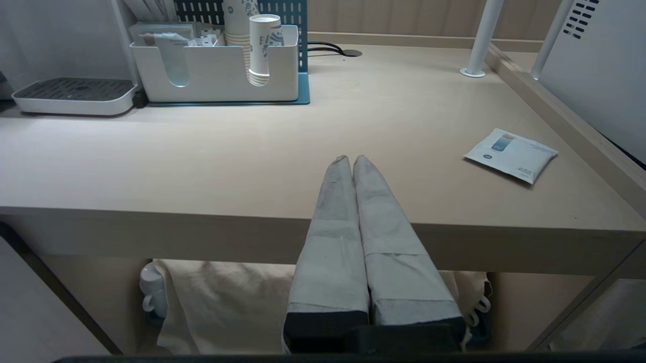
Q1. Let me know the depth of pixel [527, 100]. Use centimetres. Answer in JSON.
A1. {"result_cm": 65.2}

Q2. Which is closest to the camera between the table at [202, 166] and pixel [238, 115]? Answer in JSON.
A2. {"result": "table at [202, 166]"}

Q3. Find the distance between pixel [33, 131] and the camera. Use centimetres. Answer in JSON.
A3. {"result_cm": 53.2}

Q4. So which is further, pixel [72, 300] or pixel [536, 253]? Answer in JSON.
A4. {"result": "pixel [72, 300]"}

